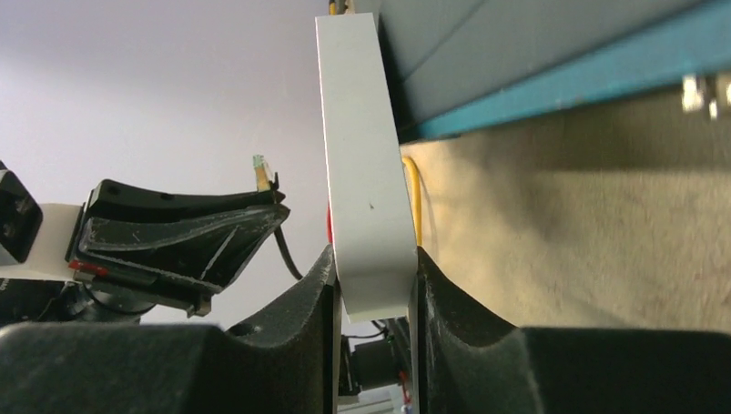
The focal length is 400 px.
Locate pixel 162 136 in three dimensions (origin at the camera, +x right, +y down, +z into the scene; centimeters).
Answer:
(-38.2, -13.4, 75.7)

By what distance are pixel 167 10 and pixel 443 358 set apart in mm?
861

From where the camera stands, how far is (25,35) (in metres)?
0.714

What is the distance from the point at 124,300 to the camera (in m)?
0.290

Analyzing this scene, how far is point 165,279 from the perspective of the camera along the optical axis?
28.3cm

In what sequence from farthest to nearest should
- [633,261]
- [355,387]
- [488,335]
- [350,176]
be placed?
[355,387] > [350,176] > [633,261] > [488,335]

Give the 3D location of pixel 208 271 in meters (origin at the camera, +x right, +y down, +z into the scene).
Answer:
(-0.116, 0.048, 0.297)

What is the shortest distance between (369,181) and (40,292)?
0.298m

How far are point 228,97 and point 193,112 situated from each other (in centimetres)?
7.2

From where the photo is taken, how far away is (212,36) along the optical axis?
0.749m

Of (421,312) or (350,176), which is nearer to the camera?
(421,312)

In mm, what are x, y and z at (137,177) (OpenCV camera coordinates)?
(-432, -55, 760)

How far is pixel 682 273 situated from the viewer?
3.13 inches

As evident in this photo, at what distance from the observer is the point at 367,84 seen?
0.138 metres

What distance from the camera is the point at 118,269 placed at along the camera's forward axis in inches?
10.28

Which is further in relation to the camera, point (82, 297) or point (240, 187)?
point (240, 187)

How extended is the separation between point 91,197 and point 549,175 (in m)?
0.285

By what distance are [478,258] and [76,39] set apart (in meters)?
0.845

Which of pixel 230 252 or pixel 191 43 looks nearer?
pixel 230 252

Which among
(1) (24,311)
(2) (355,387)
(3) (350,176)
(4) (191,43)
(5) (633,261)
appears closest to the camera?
(5) (633,261)

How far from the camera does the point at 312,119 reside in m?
0.785

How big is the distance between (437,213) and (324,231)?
57.4cm

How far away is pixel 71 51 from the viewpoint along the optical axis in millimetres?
724
